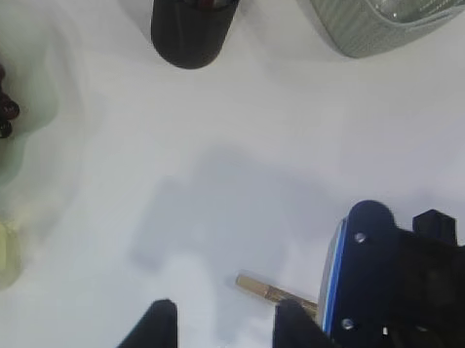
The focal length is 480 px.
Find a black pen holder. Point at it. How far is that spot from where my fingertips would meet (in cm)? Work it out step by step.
Where the fingertips would meet: at (227, 332), depth: about 12.0 cm
Black pen holder: at (191, 27), depth: about 45.0 cm
Forward = object depth - fingertip depth = 45.0 - 12.0 = 33.0 cm
Right of the fingertips: about -2.7 cm
Down from the fingertips: about -19.9 cm
Distance = sqrt(forward^2 + right^2 + down^2) = sqrt(33.0^2 + (-2.7)^2 + (-19.9)^2) = 38.6 cm
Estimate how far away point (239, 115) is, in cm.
52.2
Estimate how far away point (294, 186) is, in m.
0.516
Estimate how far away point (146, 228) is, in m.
0.475
